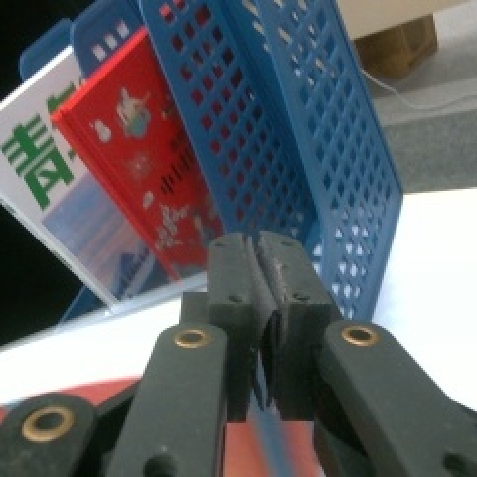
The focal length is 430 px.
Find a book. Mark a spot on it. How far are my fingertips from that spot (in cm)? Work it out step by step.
Where the fingertips would meet: pixel (246, 264), depth ≈ 11.2 cm
Book: pixel (118, 122), depth ≈ 28.2 cm
Ahead = object depth - fingertip depth = 28.2 - 11.2 = 17.0 cm
Right of the fingertips ≈ -7.0 cm
Down from the fingertips ≈ -8.3 cm
Total distance = sqrt(ahead^2 + right^2 + down^2) = sqrt(17.0^2 + (-7.0)^2 + (-8.3)^2) = 20.2 cm
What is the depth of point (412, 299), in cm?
33.6
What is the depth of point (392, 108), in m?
1.639
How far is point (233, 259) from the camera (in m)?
0.100
